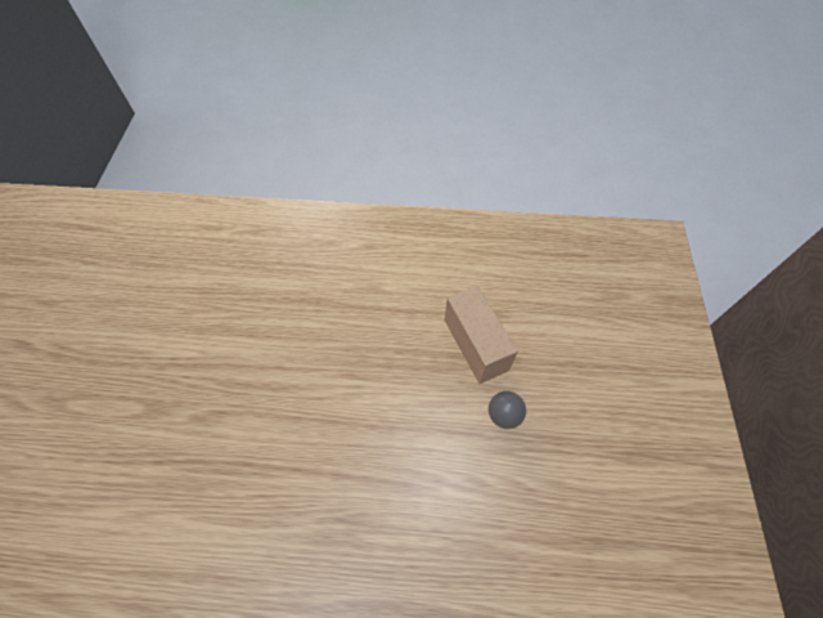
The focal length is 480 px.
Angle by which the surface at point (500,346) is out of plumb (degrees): 90 degrees
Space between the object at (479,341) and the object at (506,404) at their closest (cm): 2.4 cm
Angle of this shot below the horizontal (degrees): 61 degrees
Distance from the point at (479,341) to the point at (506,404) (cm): 7.5 cm
